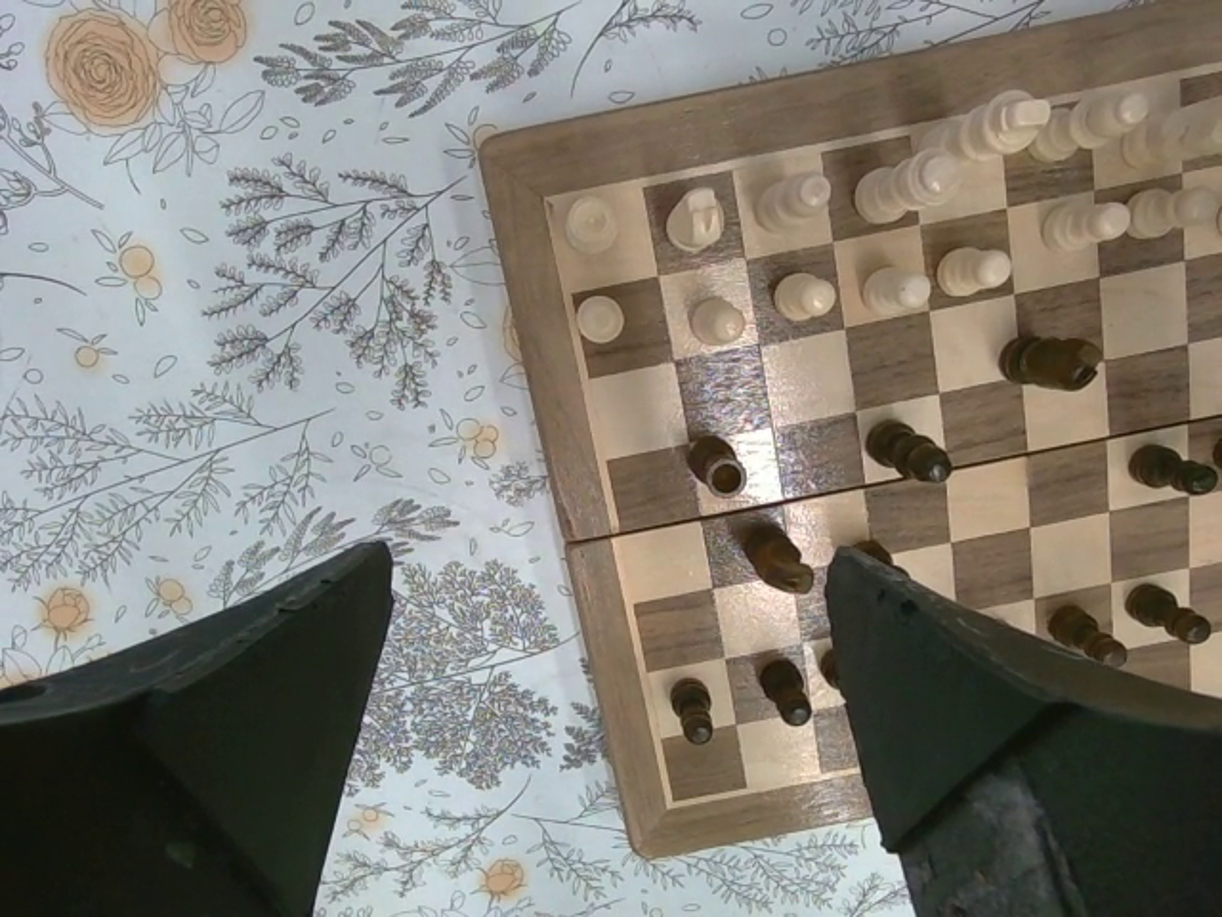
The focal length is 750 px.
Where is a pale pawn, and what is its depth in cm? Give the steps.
Pixel: (927, 180)
Opposite edges: (900, 165), (916, 208)
Size in pixels = sqrt((916 - 900)**2 + (208 - 165)**2) = 46 px
Actual size ~ 1.3 cm
Distance = focal length * actual size / size in pixels = 750 * 1.3 / 46 = 21.2 cm
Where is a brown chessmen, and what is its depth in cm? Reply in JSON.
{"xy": [1072, 625], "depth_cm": 28.3}
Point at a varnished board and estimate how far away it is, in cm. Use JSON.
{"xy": [1024, 535], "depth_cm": 28.1}
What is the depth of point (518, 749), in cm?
32.5
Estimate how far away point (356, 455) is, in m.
0.294
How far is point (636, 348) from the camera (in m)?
0.262
